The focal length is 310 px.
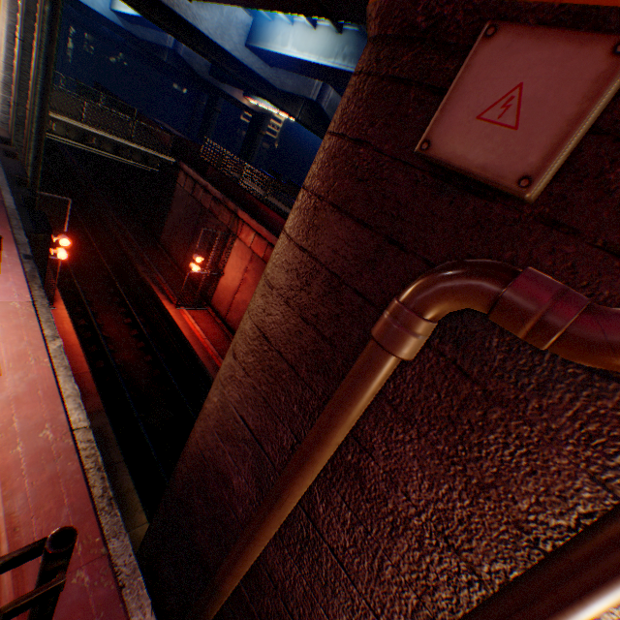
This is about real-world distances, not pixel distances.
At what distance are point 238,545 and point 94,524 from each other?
40.5 inches

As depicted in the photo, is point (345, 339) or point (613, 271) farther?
point (345, 339)

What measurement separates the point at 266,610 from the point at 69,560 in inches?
88.7

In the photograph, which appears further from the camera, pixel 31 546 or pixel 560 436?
pixel 560 436

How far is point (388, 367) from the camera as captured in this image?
5.20ft

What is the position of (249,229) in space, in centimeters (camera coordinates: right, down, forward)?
(-327, -436, 1672)

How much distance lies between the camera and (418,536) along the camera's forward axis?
178 centimetres

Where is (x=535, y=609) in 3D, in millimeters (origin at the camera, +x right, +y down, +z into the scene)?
(844, 1123, 1161)

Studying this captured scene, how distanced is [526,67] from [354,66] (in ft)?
49.4

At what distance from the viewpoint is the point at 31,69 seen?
13625 mm

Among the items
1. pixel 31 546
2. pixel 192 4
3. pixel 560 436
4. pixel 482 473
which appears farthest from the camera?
pixel 192 4

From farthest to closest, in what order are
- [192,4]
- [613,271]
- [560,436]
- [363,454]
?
1. [192,4]
2. [363,454]
3. [560,436]
4. [613,271]

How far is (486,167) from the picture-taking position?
4.58ft

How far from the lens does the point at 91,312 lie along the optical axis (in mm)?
15422

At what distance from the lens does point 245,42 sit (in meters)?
17.6

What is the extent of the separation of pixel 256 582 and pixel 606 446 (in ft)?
9.33

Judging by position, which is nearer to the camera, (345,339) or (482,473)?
(482,473)

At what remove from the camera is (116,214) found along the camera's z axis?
24578mm

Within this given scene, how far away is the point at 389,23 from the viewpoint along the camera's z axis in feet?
6.16

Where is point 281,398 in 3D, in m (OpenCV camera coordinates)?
(-0.23, 0.71, 2.48)

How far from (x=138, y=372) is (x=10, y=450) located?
13.1m

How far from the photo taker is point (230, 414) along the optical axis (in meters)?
2.92

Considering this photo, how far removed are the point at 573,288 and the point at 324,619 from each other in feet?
8.78
